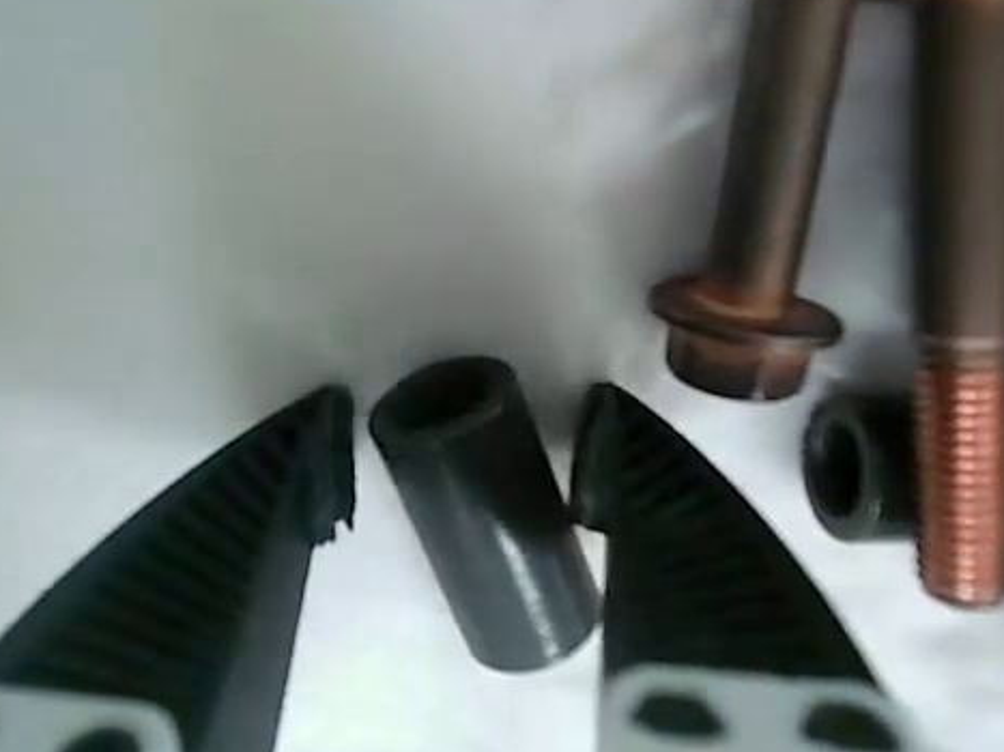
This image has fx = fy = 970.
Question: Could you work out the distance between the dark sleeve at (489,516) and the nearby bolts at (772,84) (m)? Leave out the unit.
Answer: 0.061

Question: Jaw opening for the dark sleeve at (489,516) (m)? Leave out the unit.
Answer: 0.019

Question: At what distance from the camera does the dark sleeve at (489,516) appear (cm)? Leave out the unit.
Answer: 12.2

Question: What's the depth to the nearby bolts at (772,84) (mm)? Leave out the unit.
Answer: 107

